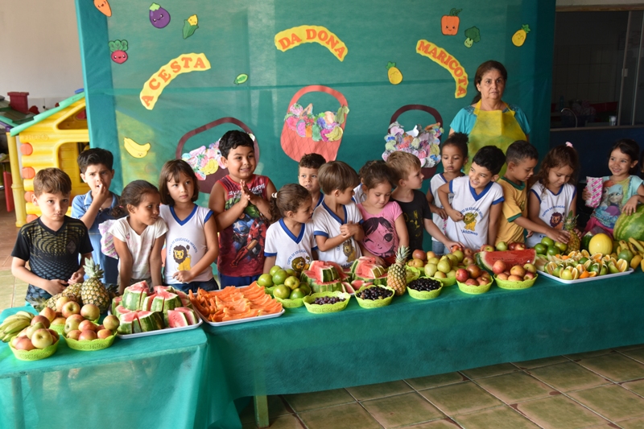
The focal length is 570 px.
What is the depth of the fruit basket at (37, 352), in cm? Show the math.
Edges: (8, 344), (58, 345)
Actual size ≈ 21.3 cm
Size in pixels = √((58 − 8)² + (345 − 344)²) = 50 px
Depth = focal length × actual size / size in pixels = 570 × 21.3 / 50 = 242.8 cm
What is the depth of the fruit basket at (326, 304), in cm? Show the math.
Edges: (303, 302), (350, 297)
Actual size ≈ 25.3 cm
Size in pixels = √((350 − 303)² + (302 − 297)²) = 47 px
Depth = focal length × actual size / size in pixels = 570 × 25.3 / 47 = 306.8 cm
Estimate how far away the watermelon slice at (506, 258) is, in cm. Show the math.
Edges: (476, 260), (535, 257)
Actual size ≈ 37.1 cm
Size in pixels = √((535 − 476)² + (260 − 257)²) = 59 px
Depth = focal length × actual size / size in pixels = 570 × 37.1 / 59 = 358.4 cm
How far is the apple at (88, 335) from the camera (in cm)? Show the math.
Edges: (79, 335), (97, 336)
Actual size ≈ 8.1 cm
Size in pixels = √((97 − 79)² + (336 − 335)²) = 18 px
Depth = focal length × actual size / size in pixels = 570 × 8.1 / 18 = 256.5 cm
